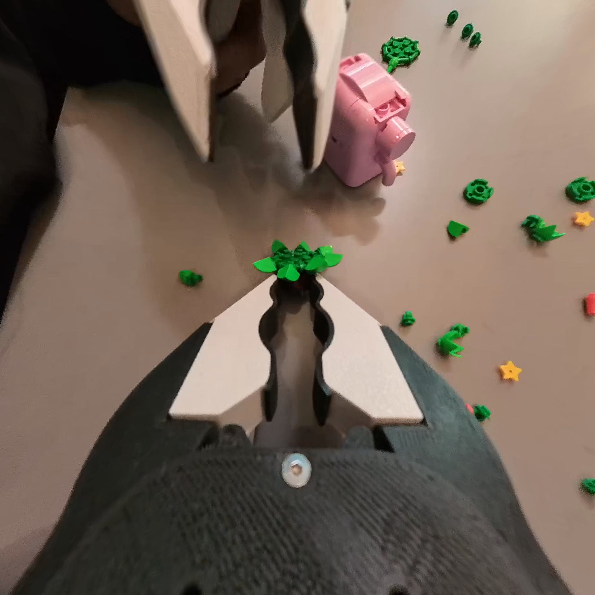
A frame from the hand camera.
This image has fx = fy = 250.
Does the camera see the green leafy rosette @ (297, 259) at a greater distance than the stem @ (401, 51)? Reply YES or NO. NO
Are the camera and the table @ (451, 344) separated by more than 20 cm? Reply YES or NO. NO
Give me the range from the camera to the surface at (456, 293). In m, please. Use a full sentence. The surface at (456, 293) sits 0.149 m from the camera.
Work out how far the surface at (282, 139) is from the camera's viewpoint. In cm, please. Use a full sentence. Measured from the camera, the surface at (282, 139) is 18.7 cm away.
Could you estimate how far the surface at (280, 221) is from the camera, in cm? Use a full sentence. The surface at (280, 221) appears at a camera distance of 16.9 cm.
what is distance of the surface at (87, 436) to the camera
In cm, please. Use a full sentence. From where the picture was taken, the surface at (87, 436) is about 13.9 cm away.
